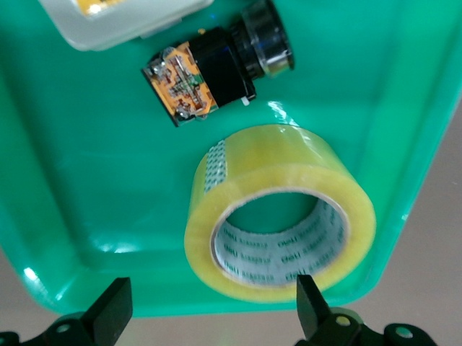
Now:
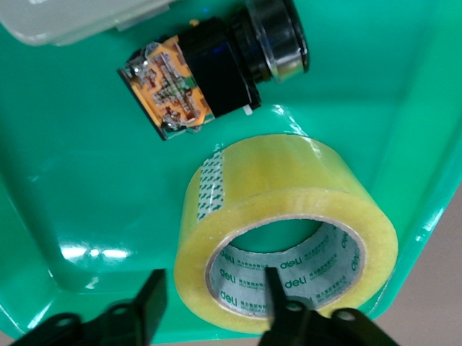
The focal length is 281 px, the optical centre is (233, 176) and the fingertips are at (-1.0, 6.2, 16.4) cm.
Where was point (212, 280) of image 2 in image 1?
[216, 250]
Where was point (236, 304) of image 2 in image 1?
[238, 273]
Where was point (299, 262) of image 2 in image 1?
[294, 241]
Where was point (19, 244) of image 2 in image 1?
[50, 222]
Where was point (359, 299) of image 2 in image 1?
[345, 269]
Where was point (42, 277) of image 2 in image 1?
[67, 254]
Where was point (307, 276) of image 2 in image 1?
[301, 251]
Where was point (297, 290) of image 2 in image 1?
[292, 264]
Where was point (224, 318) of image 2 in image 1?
[228, 285]
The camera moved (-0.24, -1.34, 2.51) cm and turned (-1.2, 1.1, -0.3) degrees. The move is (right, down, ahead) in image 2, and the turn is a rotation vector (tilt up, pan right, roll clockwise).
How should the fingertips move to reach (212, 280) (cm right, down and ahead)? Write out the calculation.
In image 1: (216, 250)
Lens distortion: small
Corrected for the turn = (216, 250) rotated by (1.2, -1.1, 0.3) degrees = (210, 244)
Parallax in y = 244 - 280 = -36 px
Pixels from centre = 244 - 176 = 68 px
Depth = (focal length * move down - pixels from centre * move ahead) / parallax = (281 * (-1.34) - 68 * 2.51) / (-36) = (-376.54 - 170.68) / (-36) = -547.22 / (-36) = 15.2 cm
Right of the camera = (x - centre x) * depth / focal length = (212 - 233) * 15.2 / 281 = -1.1 cm
Down from the camera = (y - centre y) * depth / focal length = (280 - 176) * 15.2 / 281 = 5.6 cm
Offset = (right, down, depth) - fingertips = (-1.1, 5.6, 15.2) - (-1.0, 6.2, 16.4) = (-0.1, -0.6, -1.2) cm
Between the fingers? yes
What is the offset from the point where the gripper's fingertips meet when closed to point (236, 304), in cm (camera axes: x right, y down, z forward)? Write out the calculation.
In image 1: (238, 273)
Lens distortion: small
Corrected for the turn = (238, 273) rotated by (1.2, -1.1, 0.3) degrees = (232, 266)
Parallax in y = 266 - 304 = -38 px
Pixels from centre = 266 - 176 = 90 px
Depth = (focal length * move down - pixels from centre * move ahead) / parallax = (281 * (-1.34) - 90 * 2.51) / (-38) = (-376.54 - 225.9) / (-38) = -602.44 / (-38) = 15.9 cm
Right of the camera = (x - centre x) * depth / focal length = (236 - 233) * 15.9 / 281 = 0.2 cm
Down from the camera = (y - centre y) * depth / focal length = (304 - 176) * 15.9 / 281 = 7.2 cm
Offset = (right, down, depth) - fingertips = (0.2, 7.2, 15.9) - (-1.0, 6.2, 16.4) = (1.2, 1.0, -0.5) cm
Between the fingers? maybe
